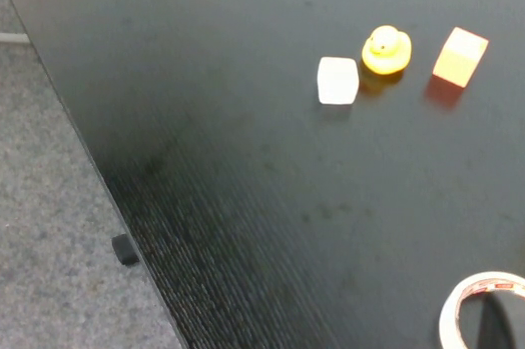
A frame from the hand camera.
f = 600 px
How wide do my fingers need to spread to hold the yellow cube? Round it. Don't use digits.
Four centimetres.
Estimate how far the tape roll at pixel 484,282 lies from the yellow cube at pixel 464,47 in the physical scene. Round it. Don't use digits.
Twenty-four centimetres.
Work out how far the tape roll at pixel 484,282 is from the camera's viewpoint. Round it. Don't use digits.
Forty-six centimetres.
